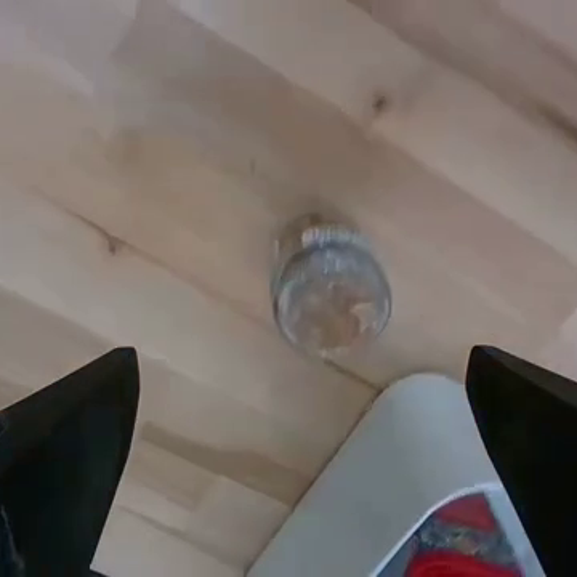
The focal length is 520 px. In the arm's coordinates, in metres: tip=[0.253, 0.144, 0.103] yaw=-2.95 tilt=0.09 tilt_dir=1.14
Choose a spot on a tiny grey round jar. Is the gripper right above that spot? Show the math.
Tiny grey round jar: at (332, 289)
Going straight down, the gripper lands at: (311, 253)
Offset right in the image ~ 0.008 m
Offset up in the image ~ -0.008 m
Image right, in the arm's axes = (cos(yaw), sin(yaw)) = (cos(-2.95), sin(-2.95)) = (-0.982, -0.190)
Image up, in the arm's axes = (-sin(yaw), cos(yaw)) = (0.190, -0.982)
Move = offset right * image right + offset up * image up = 0.008 * (-0.982, -0.190) + (-0.008) * (0.190, -0.982) = (-0.009, 0.006) m
Target = tip + move = (0.253, 0.144) + (-0.009, 0.006) = (0.244, 0.150) m
Length of the move = sqrt((-0.009)**2 + 0.006**2) = 0.011 m
Lined up (within 0.02 m)? 0.011 < 0.02, so yes
